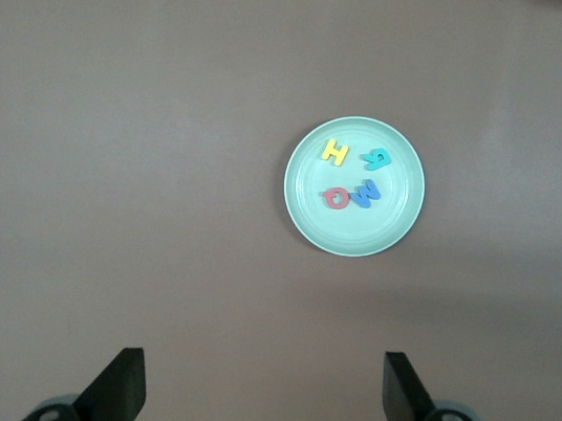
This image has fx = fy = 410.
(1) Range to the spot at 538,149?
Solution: I'd estimate 23.3 in.
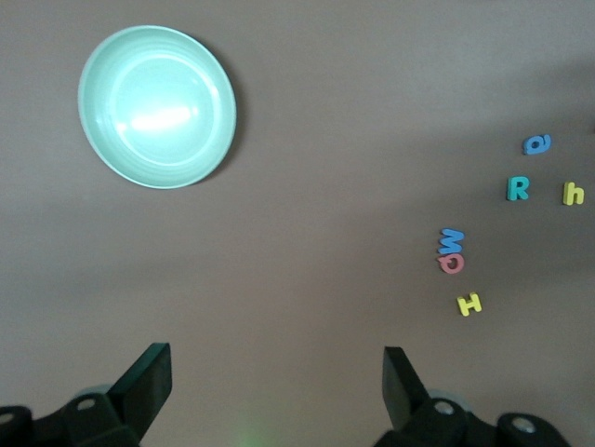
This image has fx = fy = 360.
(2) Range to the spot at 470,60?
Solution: I'd estimate 18.5 in.
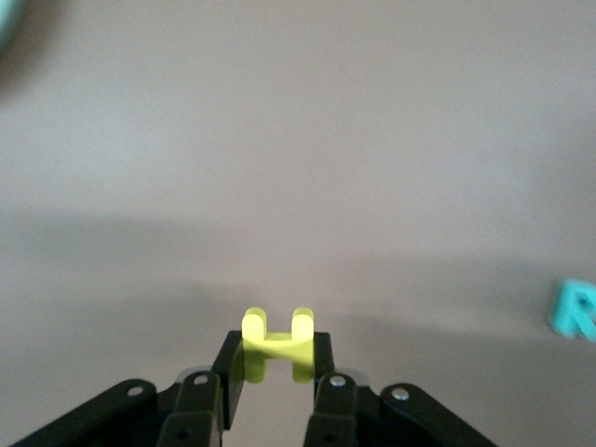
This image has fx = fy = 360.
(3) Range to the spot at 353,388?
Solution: I'd estimate 4.6 in.
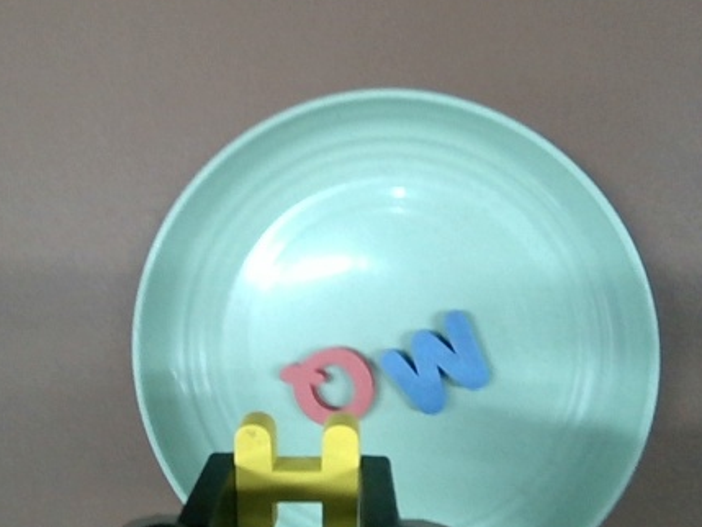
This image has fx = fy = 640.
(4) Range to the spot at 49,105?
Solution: I'd estimate 11.4 in.
